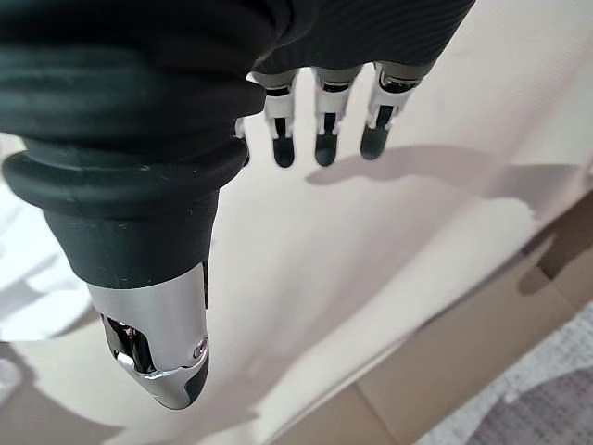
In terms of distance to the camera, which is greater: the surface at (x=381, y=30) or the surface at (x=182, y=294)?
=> surface at (x=381, y=30)
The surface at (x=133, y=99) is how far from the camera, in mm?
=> 43
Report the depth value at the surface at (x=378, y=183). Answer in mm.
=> 206
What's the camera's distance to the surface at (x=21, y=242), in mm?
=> 175
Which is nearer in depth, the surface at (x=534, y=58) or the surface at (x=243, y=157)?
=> surface at (x=243, y=157)
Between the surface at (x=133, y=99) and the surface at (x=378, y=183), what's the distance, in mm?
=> 187
